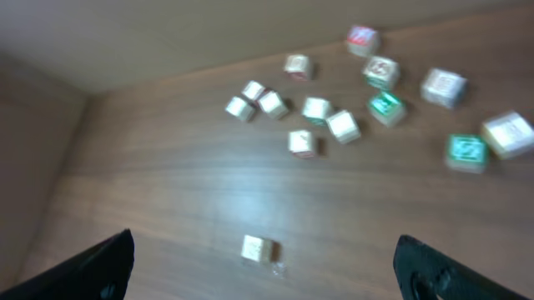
**After a top-bottom mirror of this image, would the baseball cube @ column 386, row 105 sit in the left or right half?**
right

**If the camera had to face away from the baseball cube @ column 386, row 105, which way would it rotate, right or left?**
left

